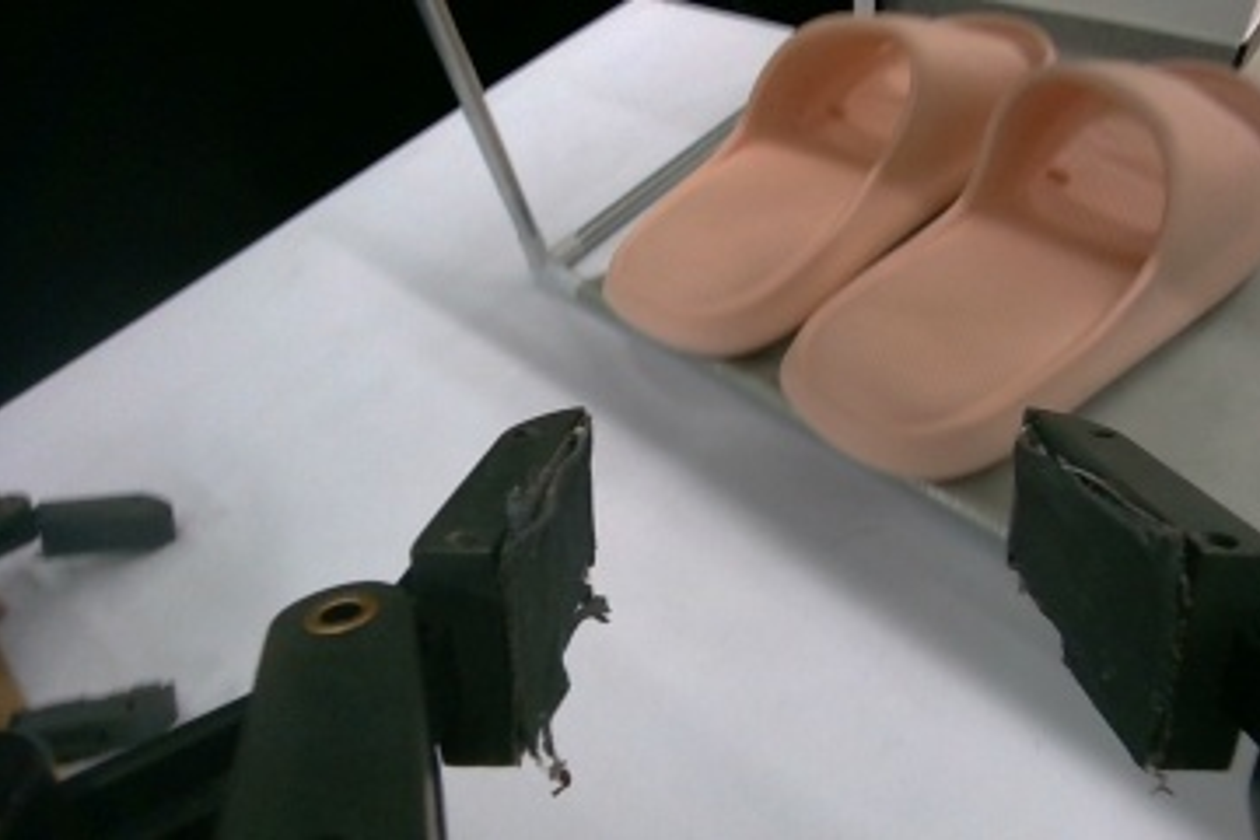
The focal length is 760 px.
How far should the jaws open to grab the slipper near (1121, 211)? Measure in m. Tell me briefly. roughly 0.092m
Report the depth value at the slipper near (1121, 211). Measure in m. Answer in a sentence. It's about 0.313m away.
